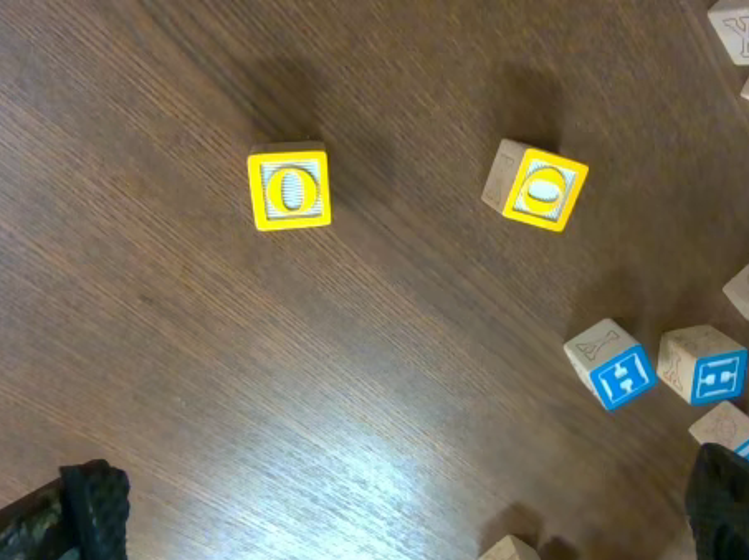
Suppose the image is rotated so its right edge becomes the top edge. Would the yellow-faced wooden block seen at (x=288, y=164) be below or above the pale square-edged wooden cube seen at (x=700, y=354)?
Below.
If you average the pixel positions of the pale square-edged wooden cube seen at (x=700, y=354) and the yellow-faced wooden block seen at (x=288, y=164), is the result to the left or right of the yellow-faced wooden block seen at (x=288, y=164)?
Right.
